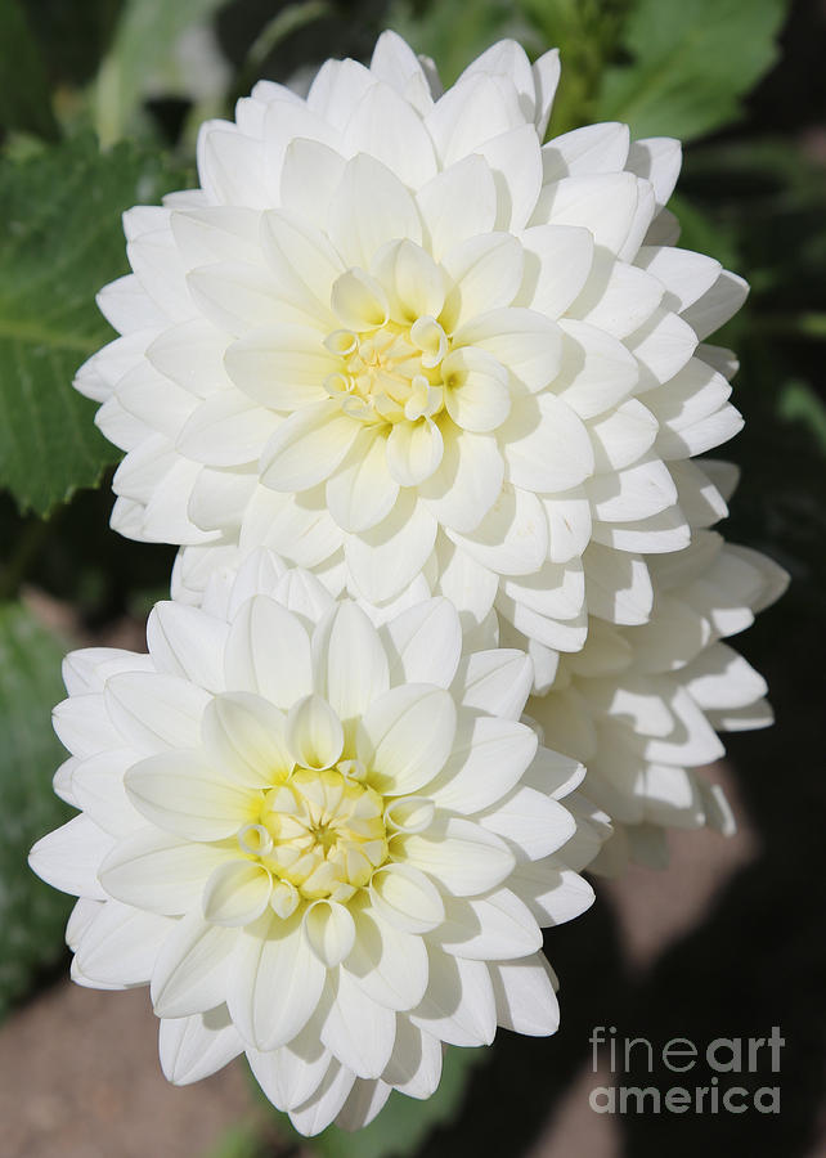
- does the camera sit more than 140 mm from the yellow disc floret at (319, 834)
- yes
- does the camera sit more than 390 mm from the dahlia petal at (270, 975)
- no
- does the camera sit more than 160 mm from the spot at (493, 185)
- yes
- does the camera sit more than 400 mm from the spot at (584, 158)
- no
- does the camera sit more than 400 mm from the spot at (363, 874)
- no
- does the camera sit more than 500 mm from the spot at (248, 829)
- no
